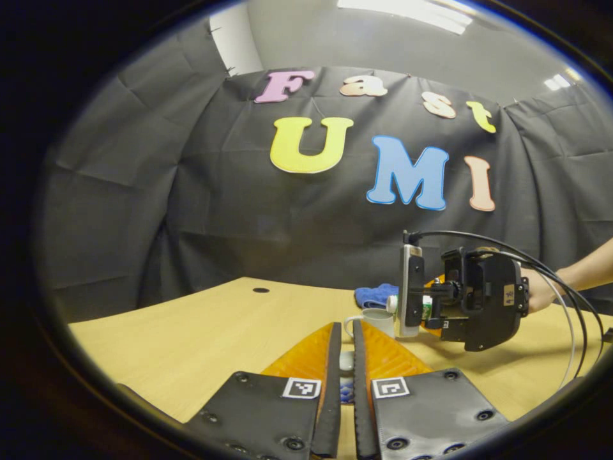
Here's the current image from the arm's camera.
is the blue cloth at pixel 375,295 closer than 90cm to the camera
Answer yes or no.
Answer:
yes
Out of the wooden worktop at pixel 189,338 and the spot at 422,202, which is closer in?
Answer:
the wooden worktop at pixel 189,338
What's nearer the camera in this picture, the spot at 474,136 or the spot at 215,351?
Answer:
the spot at 215,351
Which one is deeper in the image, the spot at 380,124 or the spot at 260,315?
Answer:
the spot at 380,124
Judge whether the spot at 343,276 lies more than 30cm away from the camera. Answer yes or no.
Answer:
yes
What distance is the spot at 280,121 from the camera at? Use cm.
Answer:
79.8cm
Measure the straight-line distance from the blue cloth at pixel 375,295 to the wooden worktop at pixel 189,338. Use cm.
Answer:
52.9cm
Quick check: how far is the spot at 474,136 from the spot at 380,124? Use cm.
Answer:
55.0cm
